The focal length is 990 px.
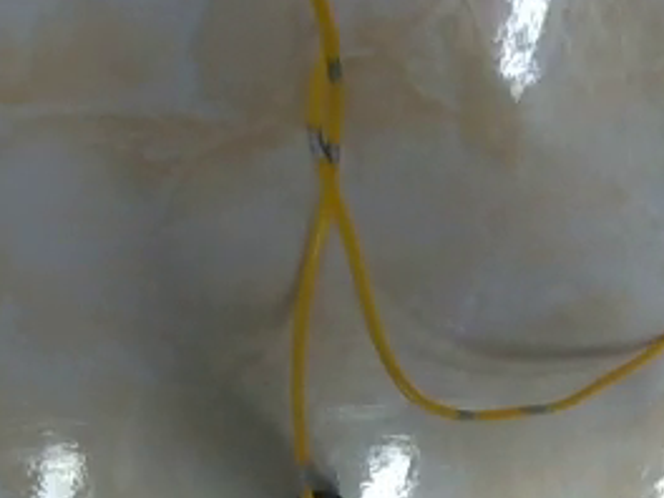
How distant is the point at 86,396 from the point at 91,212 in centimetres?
2.6

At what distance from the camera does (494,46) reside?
11.9cm

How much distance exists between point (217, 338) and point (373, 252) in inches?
0.90

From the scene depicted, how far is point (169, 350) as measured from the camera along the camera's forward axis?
131 mm

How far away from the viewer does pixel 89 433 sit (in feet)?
0.443

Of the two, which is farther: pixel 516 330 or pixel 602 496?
pixel 602 496

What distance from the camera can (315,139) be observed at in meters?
0.121

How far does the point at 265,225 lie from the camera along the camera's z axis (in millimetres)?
125

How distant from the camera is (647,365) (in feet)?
0.487

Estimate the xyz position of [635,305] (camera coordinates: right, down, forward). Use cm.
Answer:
(4.5, 0.8, 14.2)

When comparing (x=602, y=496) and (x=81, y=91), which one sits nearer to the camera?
(x=81, y=91)

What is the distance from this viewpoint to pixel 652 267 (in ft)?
0.456

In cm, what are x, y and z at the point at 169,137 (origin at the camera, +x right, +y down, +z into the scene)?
(-1.7, -1.2, 11.8)

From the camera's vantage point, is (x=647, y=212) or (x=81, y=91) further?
(x=647, y=212)

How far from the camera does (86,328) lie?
5.01 inches

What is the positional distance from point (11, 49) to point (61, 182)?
0.015 m

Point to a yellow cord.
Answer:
(330, 106)

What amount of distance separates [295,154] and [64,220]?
2.7cm
